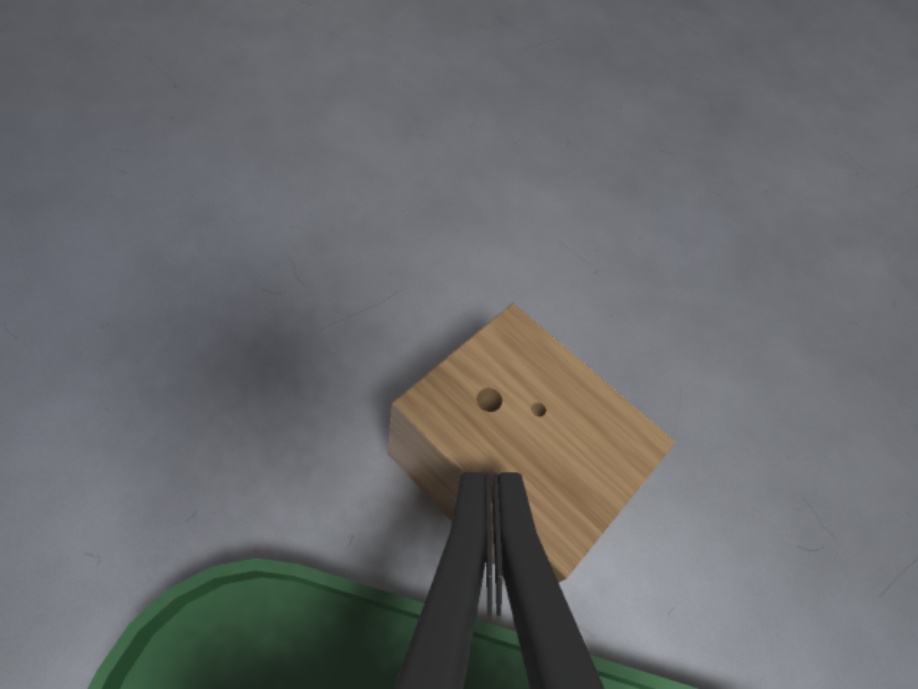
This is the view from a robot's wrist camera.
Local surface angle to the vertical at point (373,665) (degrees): 90
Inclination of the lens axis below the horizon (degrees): 59
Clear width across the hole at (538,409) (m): 0.004
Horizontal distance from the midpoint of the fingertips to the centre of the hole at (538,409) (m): 0.032
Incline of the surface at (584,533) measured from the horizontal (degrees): 0
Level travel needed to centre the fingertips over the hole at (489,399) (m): 0.029
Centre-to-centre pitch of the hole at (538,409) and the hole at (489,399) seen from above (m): 0.014
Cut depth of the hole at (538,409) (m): 0.006
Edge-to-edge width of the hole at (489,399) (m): 0.008
